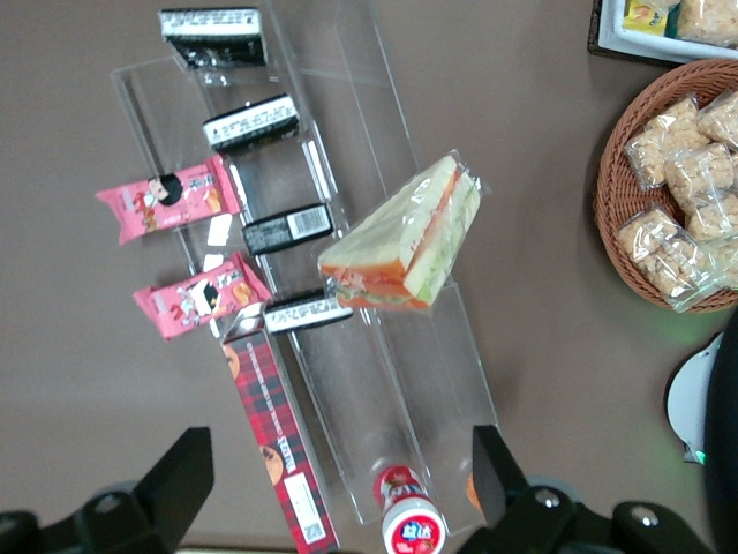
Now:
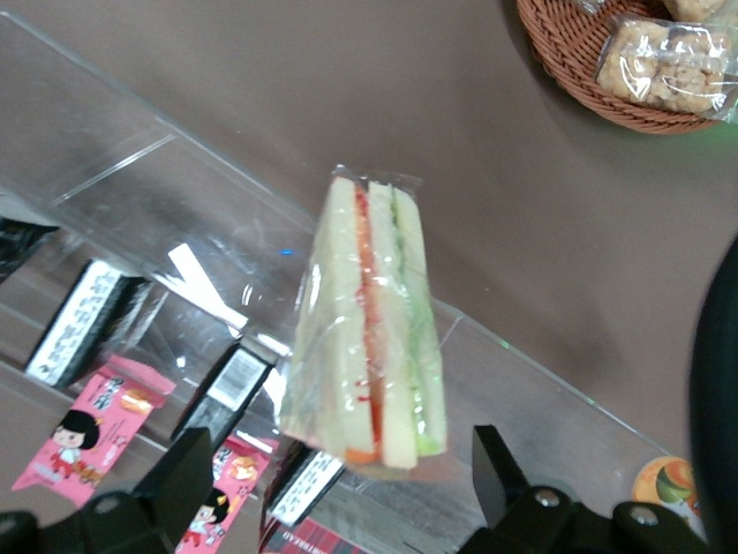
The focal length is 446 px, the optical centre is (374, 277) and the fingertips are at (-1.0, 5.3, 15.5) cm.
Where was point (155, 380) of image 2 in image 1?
[230, 196]
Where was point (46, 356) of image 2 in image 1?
[221, 126]
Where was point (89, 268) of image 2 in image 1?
[281, 98]
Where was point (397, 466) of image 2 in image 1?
[408, 290]
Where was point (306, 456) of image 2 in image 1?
[309, 298]
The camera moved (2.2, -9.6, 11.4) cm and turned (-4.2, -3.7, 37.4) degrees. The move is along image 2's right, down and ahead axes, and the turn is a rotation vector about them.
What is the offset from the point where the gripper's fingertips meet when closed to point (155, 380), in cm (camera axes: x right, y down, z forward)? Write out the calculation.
Match in image 1: (230, 196)
Lens distortion: small
With the camera's turn undone = (230, 196) rotated by (4.2, 3.7, -37.4) degrees = (229, 261)
Parallax in y = 261 - 380 = -119 px
Pixels from centre = 261 - 277 = -16 px
Depth = (focal length * move down - pixels from centre * move ahead) / parallax = (446 * (-9.6) - (-16) * 11.4) / (-119) = (-4281.6 - (-182.4)) / (-119) = -4099.2 / (-119) = 34.4 cm
Right of the camera ≈ -17.1 cm
Down from the camera ≈ 8.0 cm
From the fingertips = (right, down, depth) - fingertips = (-17.1, 8.0, 34.4) - (-1.0, 5.3, 15.5) = (-16.1, 2.7, 18.9) cm
Is that point where the fingertips would close? no
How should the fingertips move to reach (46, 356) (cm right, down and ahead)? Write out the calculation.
Match in image 1: (221, 126)
Lens distortion: small
With the camera's turn undone = (221, 126) rotated by (4.2, 3.7, -37.4) degrees = (179, 211)
Parallax in y = 211 - 356 = -145 px
Pixels from centre = 211 - 277 = -66 px
Depth = (focal length * move down - pixels from centre * move ahead) / parallax = (446 * (-9.6) - (-66) * 11.4) / (-145) = (-4281.6 - (-752.4)) / (-145) = -3529.2 / (-145) = 24.3 cm
Right of the camera ≈ -18.1 cm
Down from the camera ≈ 4.3 cm
From the fingertips = (right, down, depth) - fingertips = (-18.1, 4.3, 24.3) - (-1.0, 5.3, 15.5) = (-17.1, -1.0, 8.8) cm
Is that point where the fingertips would close? no
